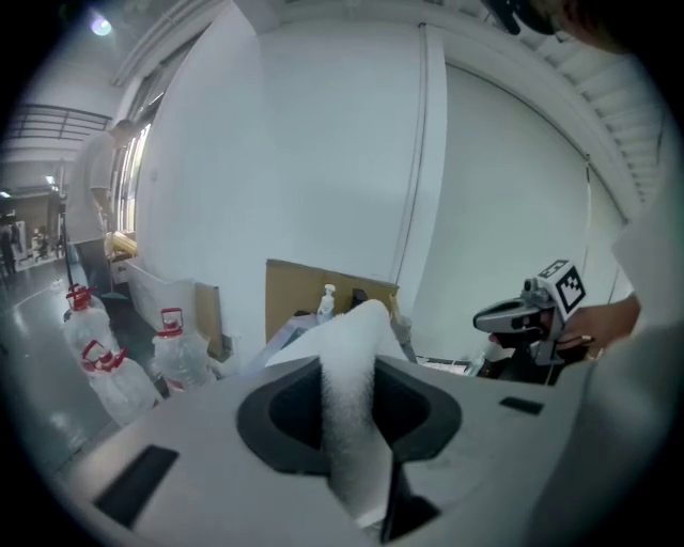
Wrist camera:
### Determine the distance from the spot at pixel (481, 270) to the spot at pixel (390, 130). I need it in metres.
0.876 meters

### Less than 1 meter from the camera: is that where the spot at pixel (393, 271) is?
yes

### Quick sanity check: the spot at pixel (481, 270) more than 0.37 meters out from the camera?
yes

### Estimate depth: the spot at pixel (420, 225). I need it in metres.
0.607 meters

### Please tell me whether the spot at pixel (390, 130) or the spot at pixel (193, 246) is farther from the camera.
the spot at pixel (193, 246)

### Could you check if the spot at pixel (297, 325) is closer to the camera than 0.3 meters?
no

